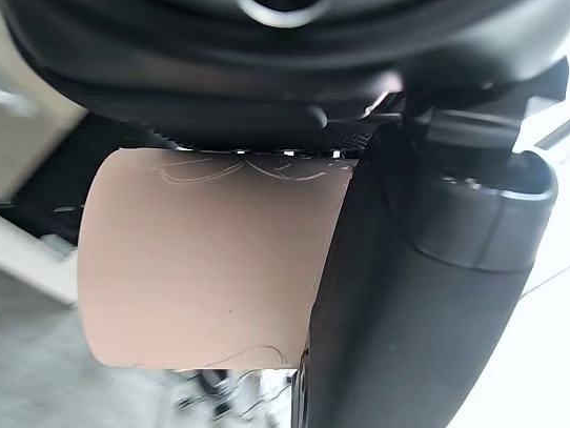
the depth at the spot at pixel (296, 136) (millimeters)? ~82 mm
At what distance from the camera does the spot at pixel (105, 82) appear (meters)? ~0.054 m
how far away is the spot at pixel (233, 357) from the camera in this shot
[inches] ~3.6 in
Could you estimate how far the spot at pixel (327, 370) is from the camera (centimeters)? ~7.6 cm
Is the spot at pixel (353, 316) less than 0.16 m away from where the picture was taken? Yes
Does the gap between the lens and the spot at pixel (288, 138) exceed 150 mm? No
